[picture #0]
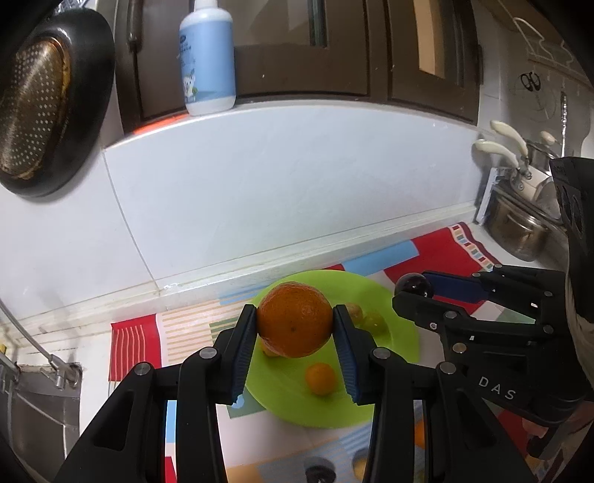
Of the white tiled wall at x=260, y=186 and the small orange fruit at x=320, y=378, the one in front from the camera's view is the small orange fruit.
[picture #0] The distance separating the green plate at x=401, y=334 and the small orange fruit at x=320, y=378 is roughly 11.7 centimeters.
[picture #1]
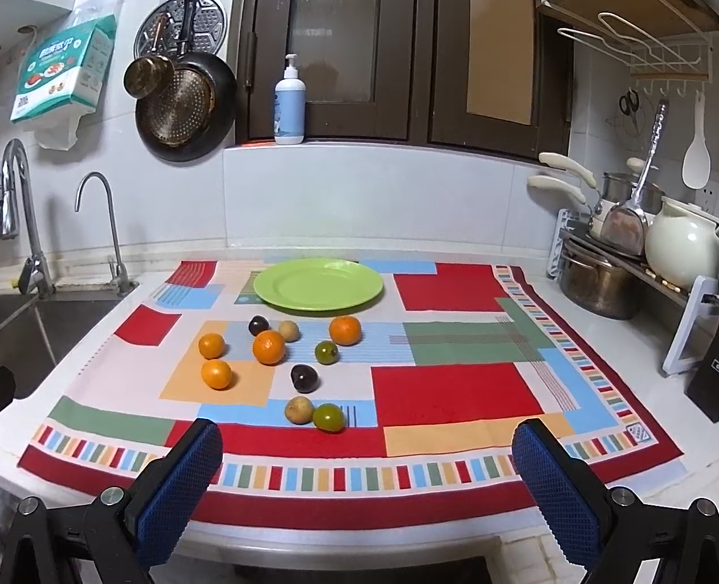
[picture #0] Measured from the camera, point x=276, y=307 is 11.0 centimeters away.
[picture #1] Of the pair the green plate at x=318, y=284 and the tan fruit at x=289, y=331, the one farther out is the green plate.
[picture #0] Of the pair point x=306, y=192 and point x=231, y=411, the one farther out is point x=306, y=192.
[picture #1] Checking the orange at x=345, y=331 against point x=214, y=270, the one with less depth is the orange at x=345, y=331.
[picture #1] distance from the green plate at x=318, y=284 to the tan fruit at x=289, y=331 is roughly 18.8 centimeters
